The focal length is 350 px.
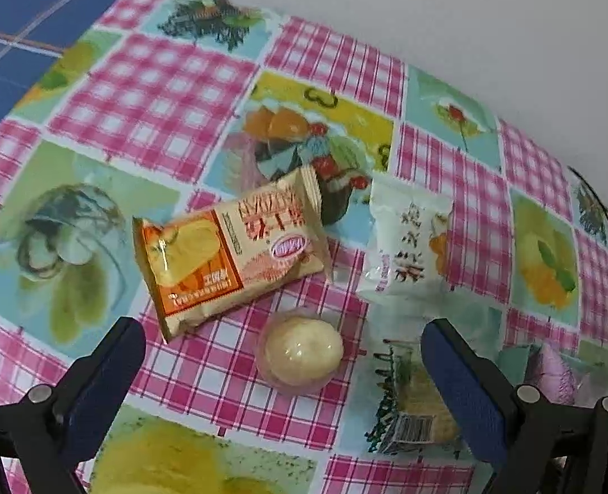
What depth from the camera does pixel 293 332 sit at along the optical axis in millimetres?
155

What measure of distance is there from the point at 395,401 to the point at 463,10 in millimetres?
333

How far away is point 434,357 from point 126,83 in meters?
0.26

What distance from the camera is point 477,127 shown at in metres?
0.30

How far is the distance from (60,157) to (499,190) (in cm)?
35.2

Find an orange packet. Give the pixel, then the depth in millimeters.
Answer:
[229,251], 163 millimeters

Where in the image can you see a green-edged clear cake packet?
[412,405]

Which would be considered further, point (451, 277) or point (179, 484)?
point (451, 277)

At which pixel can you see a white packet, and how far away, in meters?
(408, 251), 0.202 meters

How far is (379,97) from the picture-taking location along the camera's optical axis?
26.9cm

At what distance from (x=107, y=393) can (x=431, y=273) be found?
0.18m

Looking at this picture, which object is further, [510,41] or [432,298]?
[510,41]

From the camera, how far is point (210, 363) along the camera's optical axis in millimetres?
168

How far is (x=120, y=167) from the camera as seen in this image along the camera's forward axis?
0.19 meters

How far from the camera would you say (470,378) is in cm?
8.1

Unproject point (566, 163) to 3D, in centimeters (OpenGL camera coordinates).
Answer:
(35.4, 10.3, -35.2)

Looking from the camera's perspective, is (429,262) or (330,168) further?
(330,168)

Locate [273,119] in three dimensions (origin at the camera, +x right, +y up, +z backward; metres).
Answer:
(-0.021, 0.089, -0.230)

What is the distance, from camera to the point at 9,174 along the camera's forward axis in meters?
0.16

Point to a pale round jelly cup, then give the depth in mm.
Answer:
(300, 351), 150 mm

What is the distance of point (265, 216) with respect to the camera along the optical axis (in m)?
0.17
